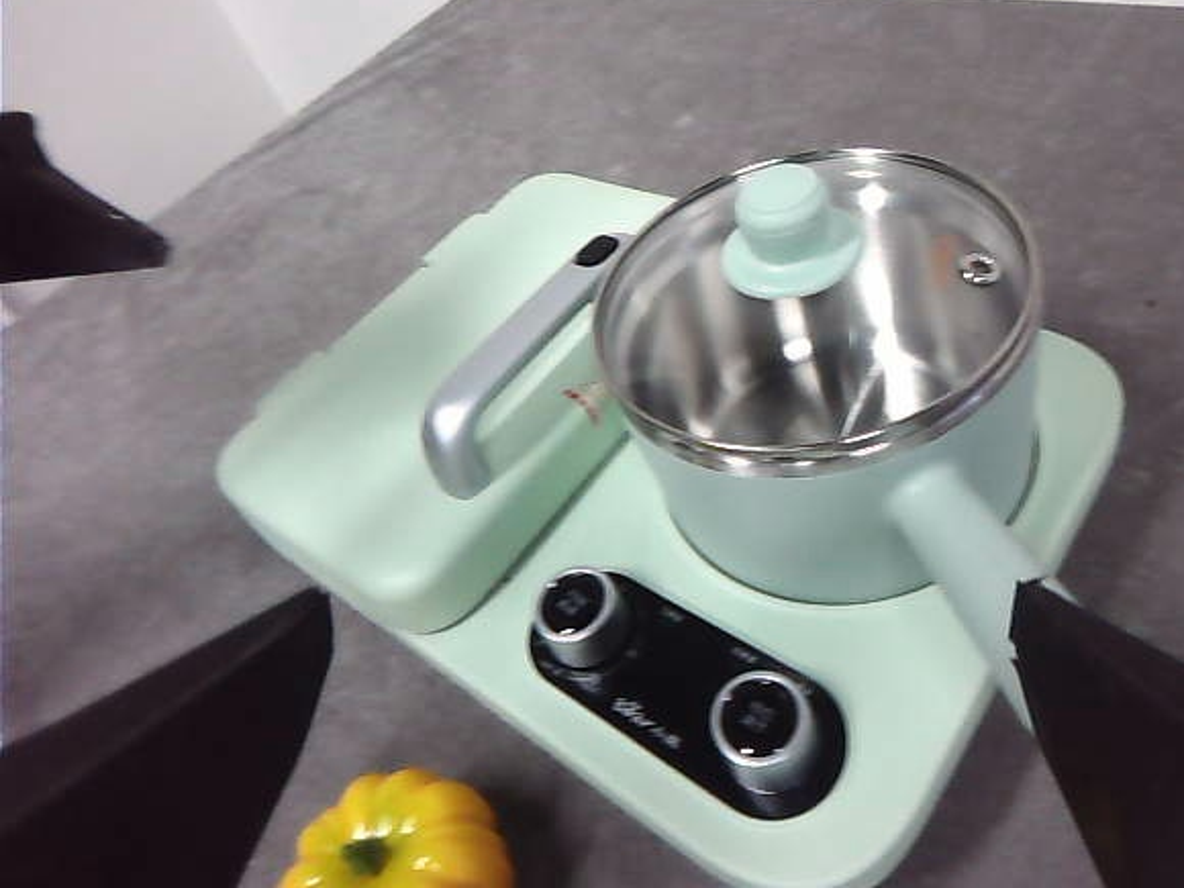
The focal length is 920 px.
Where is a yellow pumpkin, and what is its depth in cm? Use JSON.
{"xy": [411, 827], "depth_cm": 33.1}
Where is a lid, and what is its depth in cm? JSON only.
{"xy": [823, 307], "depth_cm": 30.0}
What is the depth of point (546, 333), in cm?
38.5
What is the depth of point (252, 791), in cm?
10.4
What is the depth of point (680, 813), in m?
0.303
